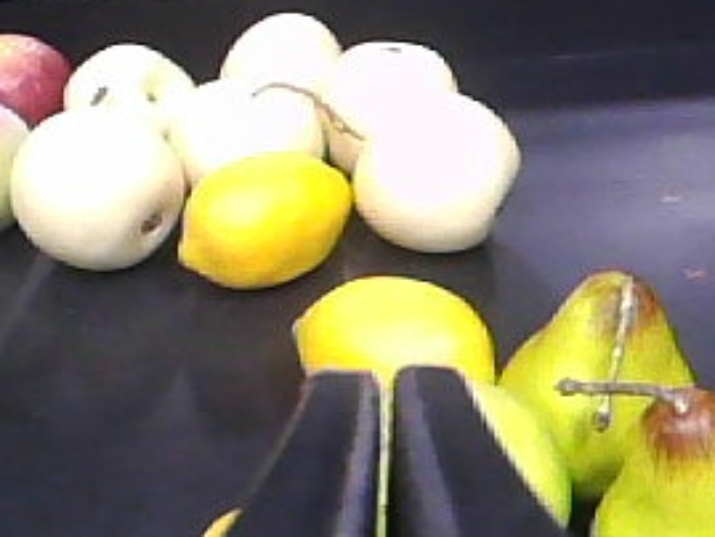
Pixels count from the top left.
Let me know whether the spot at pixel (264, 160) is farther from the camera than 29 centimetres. yes
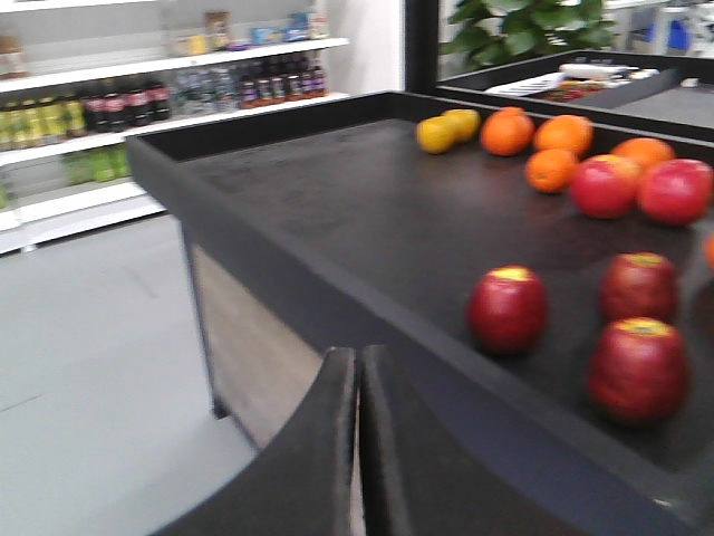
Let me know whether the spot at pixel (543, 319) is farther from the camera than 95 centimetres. no
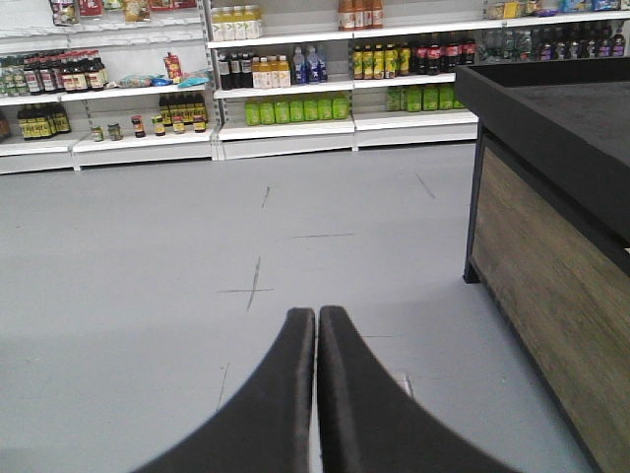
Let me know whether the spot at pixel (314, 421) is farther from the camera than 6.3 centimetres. yes
